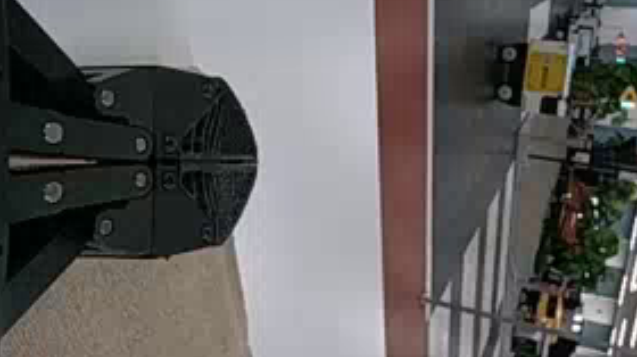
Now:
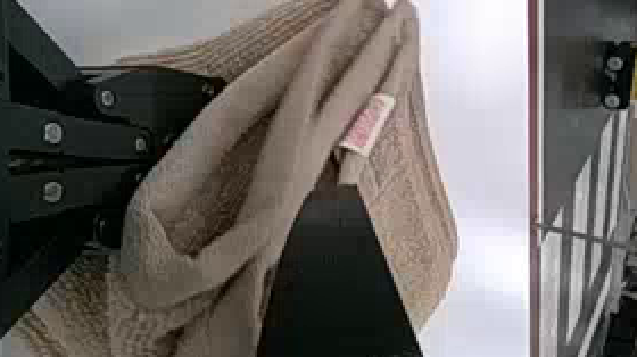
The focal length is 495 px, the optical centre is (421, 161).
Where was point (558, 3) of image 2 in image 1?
[446, 86]
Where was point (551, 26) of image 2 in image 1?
[440, 106]
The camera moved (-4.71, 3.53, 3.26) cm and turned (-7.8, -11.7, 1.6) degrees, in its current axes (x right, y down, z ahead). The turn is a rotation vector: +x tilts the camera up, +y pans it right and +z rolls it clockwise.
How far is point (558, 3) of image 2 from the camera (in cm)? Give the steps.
Match in image 1: (446, 86)
Lens distortion: small
Corrected for the turn = (446, 86) rotated by (7.8, 11.7, -1.6) degrees = (549, 9)
Shift in x = 549 - 558 = -9 px, too small to triangulate
Depth ≈ 301.0 cm
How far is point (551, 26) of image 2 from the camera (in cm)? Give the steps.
Match in image 1: (440, 106)
Lens distortion: small
Corrected for the turn = (440, 106) rotated by (7.8, 11.7, -1.6) degrees = (543, 31)
Shift in x = 543 - 551 = -8 px, too small to triangulate
Depth ≈ 297.3 cm
